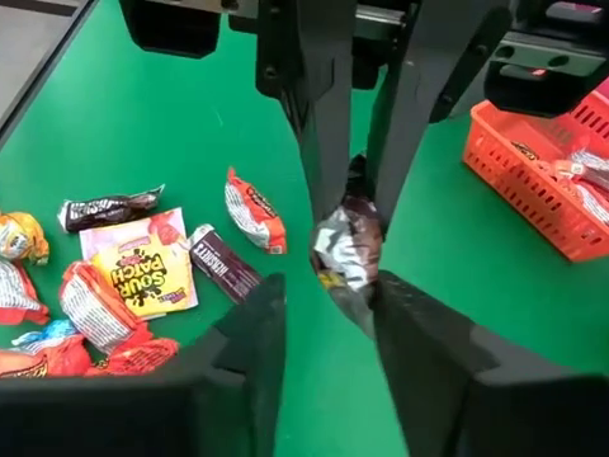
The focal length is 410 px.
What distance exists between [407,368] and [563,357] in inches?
11.17

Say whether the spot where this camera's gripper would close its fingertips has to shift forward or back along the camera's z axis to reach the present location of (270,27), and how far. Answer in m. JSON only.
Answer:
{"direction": "forward", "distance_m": 0.024}

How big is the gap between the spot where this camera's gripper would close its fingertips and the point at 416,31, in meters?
0.082

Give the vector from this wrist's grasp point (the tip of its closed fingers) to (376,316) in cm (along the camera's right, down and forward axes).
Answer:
(1.2, 0.3, -1.0)

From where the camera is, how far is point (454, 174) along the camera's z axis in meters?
0.376

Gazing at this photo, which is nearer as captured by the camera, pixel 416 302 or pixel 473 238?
pixel 416 302

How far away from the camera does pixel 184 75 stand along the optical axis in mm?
408

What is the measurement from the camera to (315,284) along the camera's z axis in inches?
12.29

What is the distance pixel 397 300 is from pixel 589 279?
324mm

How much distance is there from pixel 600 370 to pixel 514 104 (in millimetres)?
231

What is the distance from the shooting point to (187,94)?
396 mm

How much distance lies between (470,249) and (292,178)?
0.157 meters

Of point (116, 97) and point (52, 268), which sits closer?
point (52, 268)

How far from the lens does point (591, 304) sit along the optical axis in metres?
0.327

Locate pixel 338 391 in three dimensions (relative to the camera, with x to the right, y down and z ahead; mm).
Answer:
(22, 109, 277)

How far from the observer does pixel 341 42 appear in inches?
4.67

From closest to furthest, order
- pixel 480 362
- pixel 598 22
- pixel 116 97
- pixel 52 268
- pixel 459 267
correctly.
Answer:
pixel 480 362 < pixel 598 22 < pixel 52 268 < pixel 459 267 < pixel 116 97

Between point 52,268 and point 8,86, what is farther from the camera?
point 8,86

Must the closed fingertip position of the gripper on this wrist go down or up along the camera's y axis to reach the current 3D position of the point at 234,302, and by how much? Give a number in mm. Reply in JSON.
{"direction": "down", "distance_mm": 36}

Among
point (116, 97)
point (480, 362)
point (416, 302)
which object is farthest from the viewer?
point (116, 97)

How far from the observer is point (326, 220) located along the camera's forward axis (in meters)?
0.105

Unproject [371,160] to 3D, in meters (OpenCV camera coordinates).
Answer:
(0.019, -0.020, 0.123)

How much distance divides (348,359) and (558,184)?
204 millimetres

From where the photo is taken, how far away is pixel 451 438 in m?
0.066

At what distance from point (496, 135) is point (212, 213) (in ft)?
0.764

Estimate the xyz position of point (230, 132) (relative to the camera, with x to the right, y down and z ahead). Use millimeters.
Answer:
(-69, -88, 377)

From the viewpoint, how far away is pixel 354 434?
26.5 cm
